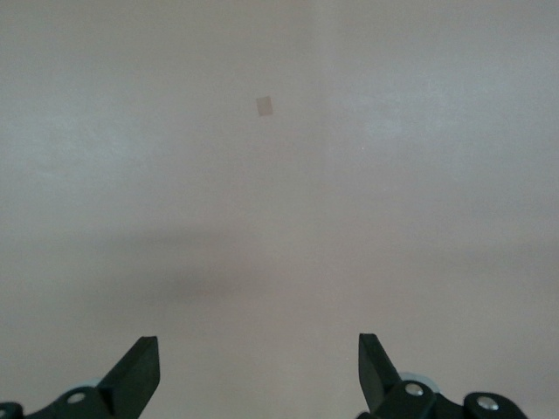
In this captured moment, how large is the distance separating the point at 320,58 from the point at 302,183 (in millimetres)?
204

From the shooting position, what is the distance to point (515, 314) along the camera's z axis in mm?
603

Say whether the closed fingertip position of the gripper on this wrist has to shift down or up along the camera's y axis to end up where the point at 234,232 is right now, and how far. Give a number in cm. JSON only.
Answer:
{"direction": "up", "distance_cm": 2.9}

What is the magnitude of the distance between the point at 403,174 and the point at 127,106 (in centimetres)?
47.4

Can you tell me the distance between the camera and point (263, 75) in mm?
547

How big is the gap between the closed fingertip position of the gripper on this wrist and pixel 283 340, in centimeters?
48.6

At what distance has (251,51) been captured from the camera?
0.541m

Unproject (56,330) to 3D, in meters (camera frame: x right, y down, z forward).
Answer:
(-0.420, 0.218, 0.623)

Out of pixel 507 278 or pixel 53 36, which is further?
pixel 507 278

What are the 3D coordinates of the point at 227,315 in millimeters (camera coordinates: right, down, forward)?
(-99, 186, 613)

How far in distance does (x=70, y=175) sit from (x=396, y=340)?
648mm

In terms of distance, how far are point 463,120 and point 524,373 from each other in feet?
1.569

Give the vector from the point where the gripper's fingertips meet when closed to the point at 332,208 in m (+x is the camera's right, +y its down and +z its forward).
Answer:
(0.096, -0.071, 0.415)

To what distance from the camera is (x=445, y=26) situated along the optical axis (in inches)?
20.86

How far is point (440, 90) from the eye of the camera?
0.545 meters

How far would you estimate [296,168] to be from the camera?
0.570 metres

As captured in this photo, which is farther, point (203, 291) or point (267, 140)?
point (203, 291)

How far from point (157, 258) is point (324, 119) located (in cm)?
37.6

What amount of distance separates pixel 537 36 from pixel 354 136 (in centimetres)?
32.2

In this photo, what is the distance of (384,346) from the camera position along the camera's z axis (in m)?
0.618

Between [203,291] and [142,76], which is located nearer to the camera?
[142,76]

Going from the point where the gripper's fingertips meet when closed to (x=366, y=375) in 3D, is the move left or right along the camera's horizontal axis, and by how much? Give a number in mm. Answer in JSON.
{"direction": "right", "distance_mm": 45}

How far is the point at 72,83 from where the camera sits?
55.3cm

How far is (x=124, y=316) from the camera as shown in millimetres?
617

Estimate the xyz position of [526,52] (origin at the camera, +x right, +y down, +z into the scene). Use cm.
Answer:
(38.8, -25.5, 53.4)
